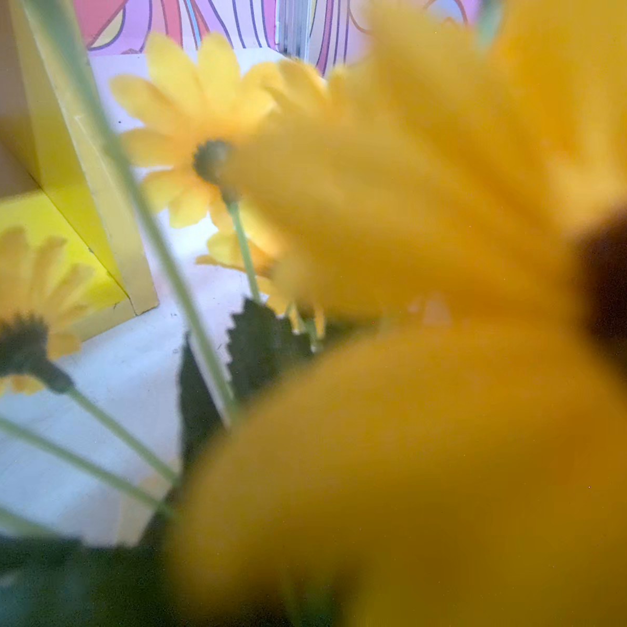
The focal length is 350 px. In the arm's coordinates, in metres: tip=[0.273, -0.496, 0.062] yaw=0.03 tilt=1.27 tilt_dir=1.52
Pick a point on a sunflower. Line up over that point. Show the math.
Sunflower: at (198, 107)
Spot straight below the gripper: (330, 553)
Error right in the image ≈ -0.063 m
Error up in the image ≈ 0.088 m
Image right, in the arm's axes = (cos(yaw), sin(yaw)) = (cos(0.03), sin(0.03)) = (1.000, 0.030)
Image up, in the arm's axes = (-sin(yaw), cos(yaw)) = (-0.030, 1.000)
Move = error right * image right + error up * image up = -0.063 * (1.000, 0.030) + 0.088 * (-0.030, 1.000) = (-0.066, 0.086) m
Target = tip + move = (0.273, -0.496) + (-0.066, 0.086) = (0.207, -0.410) m
Length of the move = sqrt((-0.066)^2 + 0.086^2) = 0.108 m
Already lined up (within 0.02 m)? 0.108 >= 0.02, so no
